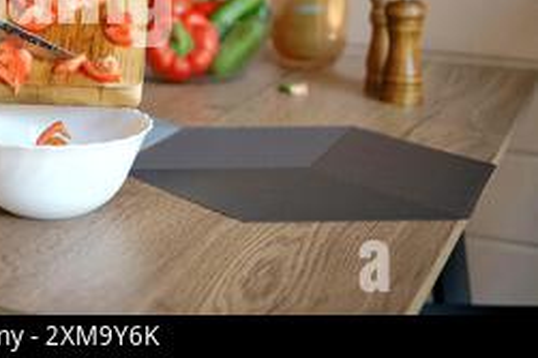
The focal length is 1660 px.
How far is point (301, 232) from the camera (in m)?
1.531
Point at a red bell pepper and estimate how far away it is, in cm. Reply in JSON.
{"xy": [185, 48], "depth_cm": 203.5}
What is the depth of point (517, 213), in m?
2.167
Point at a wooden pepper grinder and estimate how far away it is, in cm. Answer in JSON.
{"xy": [380, 33], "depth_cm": 198.8}
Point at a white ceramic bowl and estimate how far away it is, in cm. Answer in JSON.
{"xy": [48, 166], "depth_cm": 150.9}
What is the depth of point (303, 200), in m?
1.608
